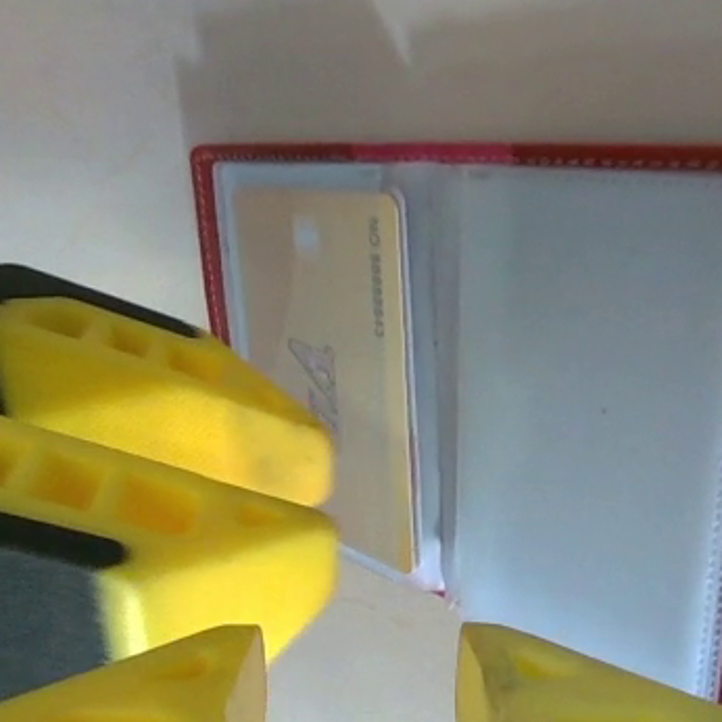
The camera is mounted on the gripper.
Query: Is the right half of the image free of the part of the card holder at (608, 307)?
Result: no
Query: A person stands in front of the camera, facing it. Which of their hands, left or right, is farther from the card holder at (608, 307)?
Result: right
